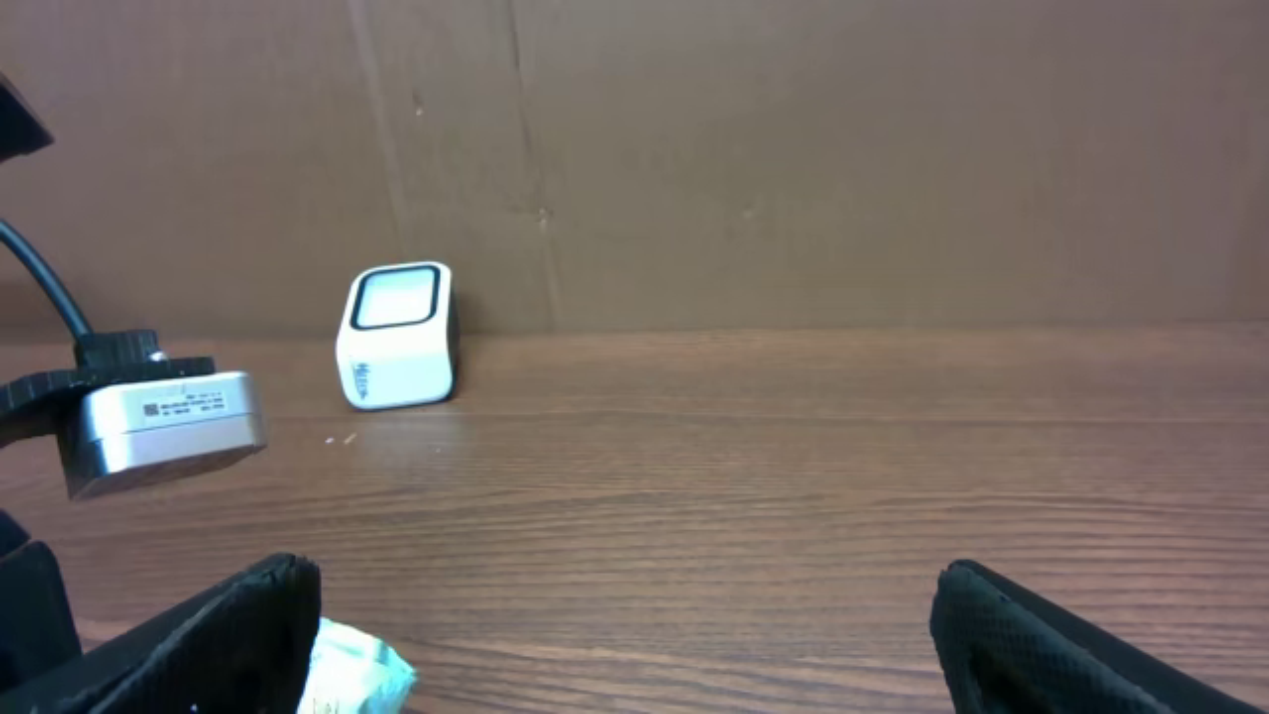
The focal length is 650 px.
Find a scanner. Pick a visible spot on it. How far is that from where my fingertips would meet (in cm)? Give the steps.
Where the fingertips would meet: pixel (627, 590), depth ≈ 9.5 cm
Scanner: pixel (399, 332), depth ≈ 51.8 cm
Forward = object depth − fingertip depth = 51.8 − 9.5 = 42.3 cm
Right of the fingertips ≈ -18.5 cm
Down from the fingertips ≈ -5.3 cm
Straight-line distance = √(forward² + right² + down²) = √(42.3² + (-18.5)² + (-5.3)²) = 46.5 cm
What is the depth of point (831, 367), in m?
0.544
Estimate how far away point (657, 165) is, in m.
0.571
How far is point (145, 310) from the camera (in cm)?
72.0
